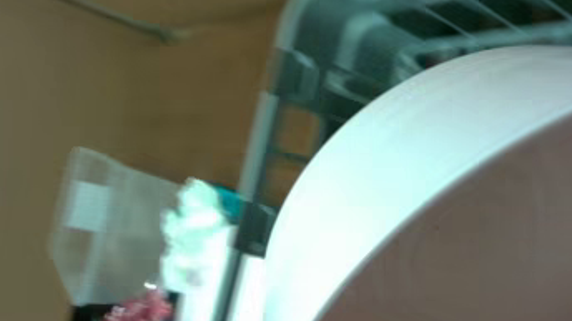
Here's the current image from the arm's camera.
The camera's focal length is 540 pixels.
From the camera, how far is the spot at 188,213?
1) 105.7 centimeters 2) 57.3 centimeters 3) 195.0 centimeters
2
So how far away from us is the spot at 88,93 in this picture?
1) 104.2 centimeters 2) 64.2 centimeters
1
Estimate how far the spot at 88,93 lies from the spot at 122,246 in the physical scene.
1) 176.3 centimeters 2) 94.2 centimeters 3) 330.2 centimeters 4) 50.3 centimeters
4
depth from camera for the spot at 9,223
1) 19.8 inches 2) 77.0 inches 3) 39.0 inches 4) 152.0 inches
3
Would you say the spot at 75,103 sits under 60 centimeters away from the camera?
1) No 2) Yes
1
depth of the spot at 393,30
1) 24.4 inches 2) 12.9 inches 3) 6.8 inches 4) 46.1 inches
2
